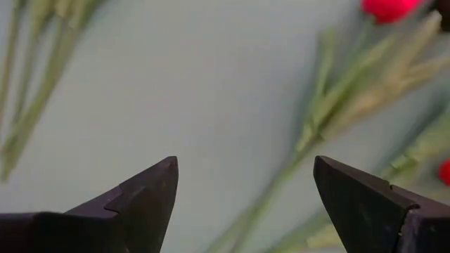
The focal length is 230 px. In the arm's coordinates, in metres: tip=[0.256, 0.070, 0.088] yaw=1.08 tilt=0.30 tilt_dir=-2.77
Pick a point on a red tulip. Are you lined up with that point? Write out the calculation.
Red tulip: pixel (389, 10)
Where the gripper would land: (266, 129)
Gap right in the image ≈ 0.082 m
Gap up in the image ≈ 0.089 m
Image right, in the arm's axes = (cos(yaw), sin(yaw)) = (cos(1.08), sin(1.08)) = (0.471, 0.882)
Image up, in the arm's axes = (-sin(yaw), cos(yaw)) = (-0.882, 0.471)
Move = gap right × image right + gap up × image up = 0.082 × (0.471, 0.882) + 0.089 × (-0.882, 0.471) = (-0.040, 0.114) m
New position = tip + move = (0.256, 0.070) + (-0.040, 0.114) = (0.216, 0.184) m
Length of the move = √((-0.040)² + 0.114²) = 0.121 m
Lined up (within 0.02 m)? 0.121 ≥ 0.02, so no
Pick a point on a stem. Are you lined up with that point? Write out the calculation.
Stem: pixel (16, 13)
Where the gripper would land: (266, 129)
Gap right in the image ≈ -0.255 m
Gap up in the image ≈ 0.111 m
Image right, in the arm's axes = (cos(yaw), sin(yaw)) = (cos(1.08), sin(1.08)) = (0.471, 0.882)
Image up, in the arm's axes = (-sin(yaw), cos(yaw)) = (-0.882, 0.471)
Move = gap right × image right + gap up × image up = -0.255 × (0.471, 0.882) + 0.111 × (-0.882, 0.471) = (-0.218, -0.173) m
New position = tip + move = (0.256, 0.070) + (-0.218, -0.173) = (0.038, -0.103) m
Length of the move = √((-0.218)² + (-0.173)²) = 0.278 m
Lined up (within 0.02 m)? 0.278 ≥ 0.02, so no
